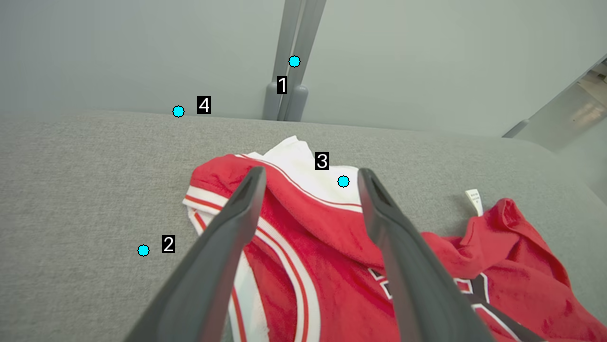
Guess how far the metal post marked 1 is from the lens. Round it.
53 cm
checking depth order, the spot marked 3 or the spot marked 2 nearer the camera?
The spot marked 2
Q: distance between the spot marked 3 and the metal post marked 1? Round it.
39 cm
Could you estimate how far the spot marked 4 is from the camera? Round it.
58 cm
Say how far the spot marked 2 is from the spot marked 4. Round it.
50 cm
